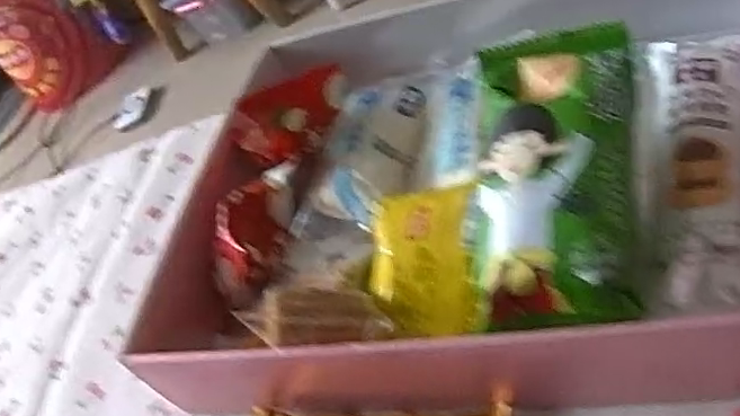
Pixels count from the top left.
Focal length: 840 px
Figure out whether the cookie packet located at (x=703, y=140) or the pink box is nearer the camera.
The pink box.
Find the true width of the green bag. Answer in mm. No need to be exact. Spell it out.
Forty-nine millimetres.
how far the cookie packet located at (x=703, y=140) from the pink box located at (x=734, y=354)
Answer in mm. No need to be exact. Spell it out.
Eighty-nine millimetres.
